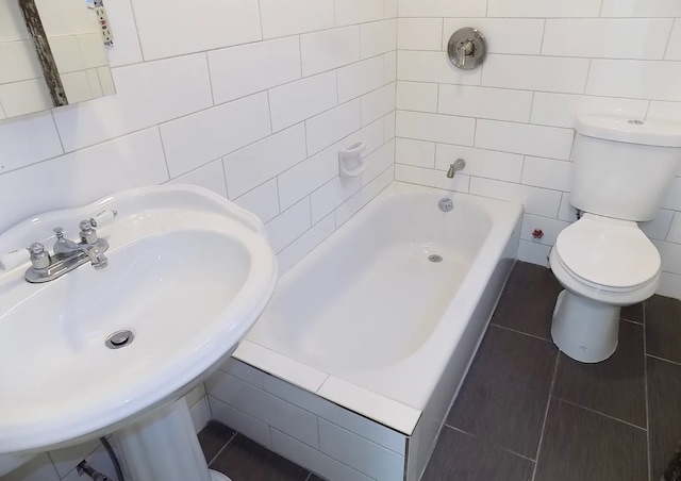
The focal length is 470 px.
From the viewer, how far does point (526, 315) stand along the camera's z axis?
2117mm

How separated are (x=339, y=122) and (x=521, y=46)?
0.87m

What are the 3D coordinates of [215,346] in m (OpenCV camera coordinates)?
(-0.19, 0.16, 0.73)

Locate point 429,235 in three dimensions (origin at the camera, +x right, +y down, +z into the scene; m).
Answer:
(0.47, -0.03, 2.52)

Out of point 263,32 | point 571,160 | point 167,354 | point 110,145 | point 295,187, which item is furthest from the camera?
point 571,160

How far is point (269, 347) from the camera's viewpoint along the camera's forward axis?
1463mm

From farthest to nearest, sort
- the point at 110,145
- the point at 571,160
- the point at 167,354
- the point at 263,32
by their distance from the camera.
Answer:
the point at 571,160, the point at 263,32, the point at 110,145, the point at 167,354

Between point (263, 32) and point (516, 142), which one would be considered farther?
point (516, 142)

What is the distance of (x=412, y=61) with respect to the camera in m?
2.31

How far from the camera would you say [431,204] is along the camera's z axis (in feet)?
8.16

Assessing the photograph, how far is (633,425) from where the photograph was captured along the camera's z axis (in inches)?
62.7

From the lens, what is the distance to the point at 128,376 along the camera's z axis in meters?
0.67

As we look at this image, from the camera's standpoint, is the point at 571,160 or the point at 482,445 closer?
the point at 482,445

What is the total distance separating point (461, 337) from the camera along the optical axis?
4.94 feet

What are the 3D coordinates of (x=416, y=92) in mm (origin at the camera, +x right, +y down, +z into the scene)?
(379, -740, 2365)

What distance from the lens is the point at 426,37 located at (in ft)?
7.31

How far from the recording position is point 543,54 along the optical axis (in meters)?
2.02

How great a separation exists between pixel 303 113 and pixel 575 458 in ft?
4.79

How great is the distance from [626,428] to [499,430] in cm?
42

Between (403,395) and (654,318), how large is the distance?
144cm

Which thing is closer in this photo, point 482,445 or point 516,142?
point 482,445

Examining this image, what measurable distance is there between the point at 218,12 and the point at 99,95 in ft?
1.43

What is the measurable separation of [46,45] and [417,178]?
1.92 m
